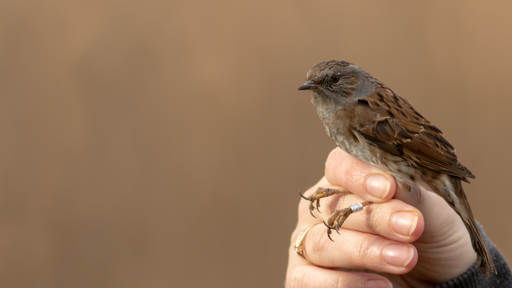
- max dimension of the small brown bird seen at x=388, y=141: 119 mm
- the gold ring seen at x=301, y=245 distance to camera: 208 mm
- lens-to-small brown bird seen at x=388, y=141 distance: 174 mm
